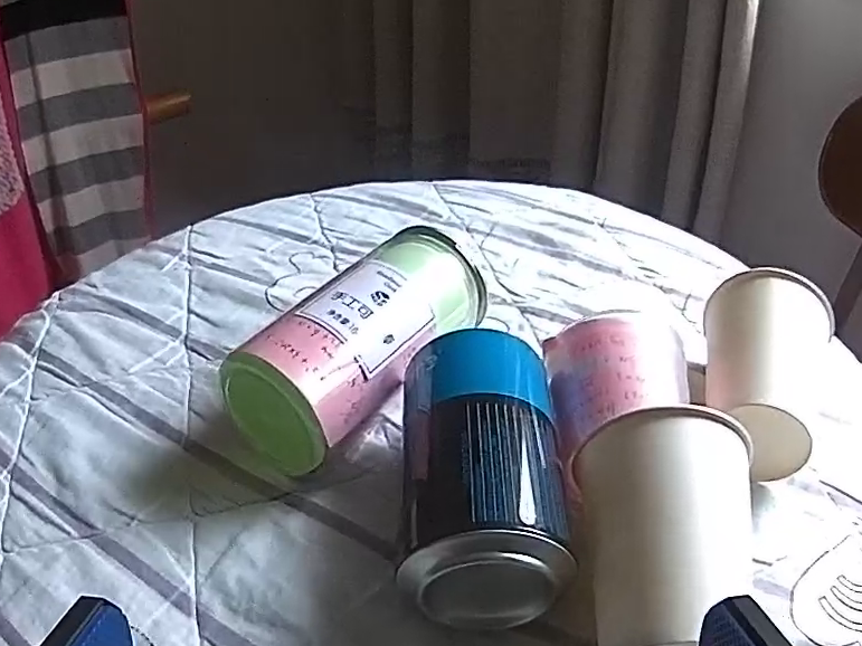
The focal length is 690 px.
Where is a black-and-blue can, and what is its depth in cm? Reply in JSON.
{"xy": [484, 513], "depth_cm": 22.0}
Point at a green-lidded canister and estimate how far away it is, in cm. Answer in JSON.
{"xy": [316, 371], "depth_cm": 27.6}
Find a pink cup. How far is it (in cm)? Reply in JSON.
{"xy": [622, 361], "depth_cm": 28.0}
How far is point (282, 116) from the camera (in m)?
1.393
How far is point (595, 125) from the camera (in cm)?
92.4
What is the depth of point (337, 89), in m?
1.411
